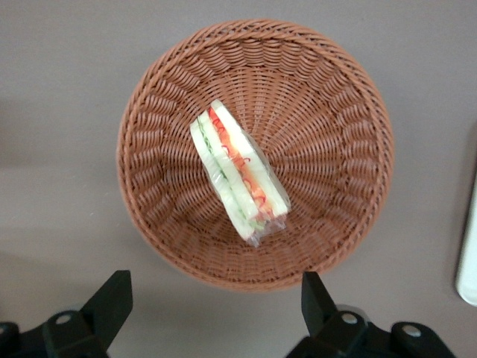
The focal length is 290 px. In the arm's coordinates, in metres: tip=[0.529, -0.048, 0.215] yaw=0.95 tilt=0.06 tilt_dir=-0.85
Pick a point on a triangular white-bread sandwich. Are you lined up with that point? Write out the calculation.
Triangular white-bread sandwich: pixel (264, 175)
Going straight down, the gripper lands at: (227, 219)
Error right in the image ≈ 0.033 m
Error up in the image ≈ 0.037 m
Image right, in the arm's axes = (cos(yaw), sin(yaw)) = (cos(0.95), sin(0.95)) = (0.582, 0.813)
Image up, in the arm's axes = (-sin(yaw), cos(yaw)) = (-0.813, 0.582)
Move = error right × image right + error up × image up = 0.033 × (0.582, 0.813) + 0.037 × (-0.813, 0.582) = (-0.011, 0.048) m
Target = tip + move = (0.529, -0.048) + (-0.011, 0.048) = (0.518, 0.000) m
Length of the move = √((-0.011)² + 0.048²) = 0.049 m
Lined up (within 0.02 m)? 0.049 ≥ 0.02, so no
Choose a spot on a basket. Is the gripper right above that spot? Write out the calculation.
Basket: pixel (292, 87)
Going straight down, the gripper lands at: (227, 219)
Error right in the image ≈ 0.071 m
Error up in the image ≈ 0.119 m
Image right, in the arm's axes = (cos(yaw), sin(yaw)) = (cos(0.95), sin(0.95)) = (0.582, 0.813)
Image up, in the arm's axes = (-sin(yaw), cos(yaw)) = (-0.813, 0.582)
Move = error right × image right + error up × image up = 0.071 × (0.582, 0.813) + 0.119 × (-0.813, 0.582) = (-0.055, 0.127) m
Target = tip + move = (0.529, -0.048) + (-0.055, 0.127) = (0.474, 0.079) m
Length of the move = √((-0.055)² + 0.127²) = 0.138 m
Lined up (within 0.02 m)? 0.138 ≥ 0.02, so no
